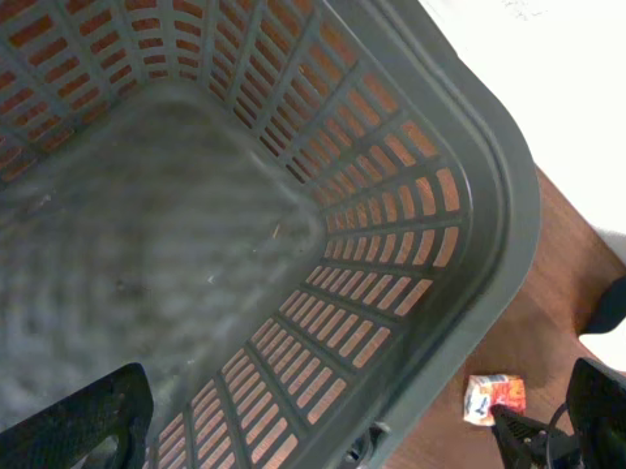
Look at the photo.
Operator: 68 centimetres forward along the gripper axis — would that still leave it short of the grey basket at pixel (264, 236)? Return a boolean.
Robot: False
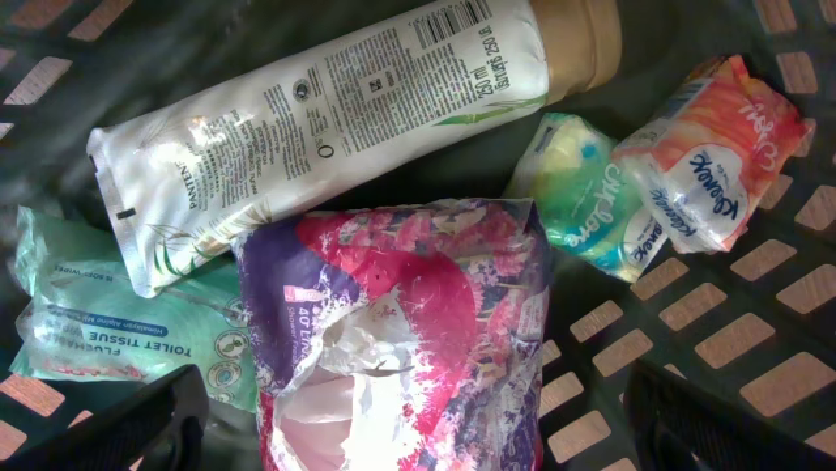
Operator: 20 centimetres forward along the gripper axis — would that still leave it short of the packet at pixel (99, 334)? Return a boolean.
Robot: False
